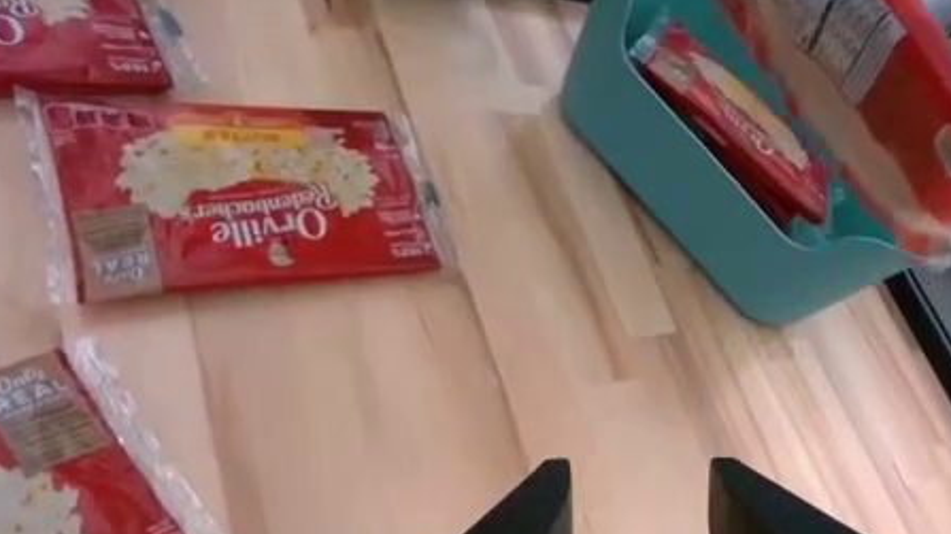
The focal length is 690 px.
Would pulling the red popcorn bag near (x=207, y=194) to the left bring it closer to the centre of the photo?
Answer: no
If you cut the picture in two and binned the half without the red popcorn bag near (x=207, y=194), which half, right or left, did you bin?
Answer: right
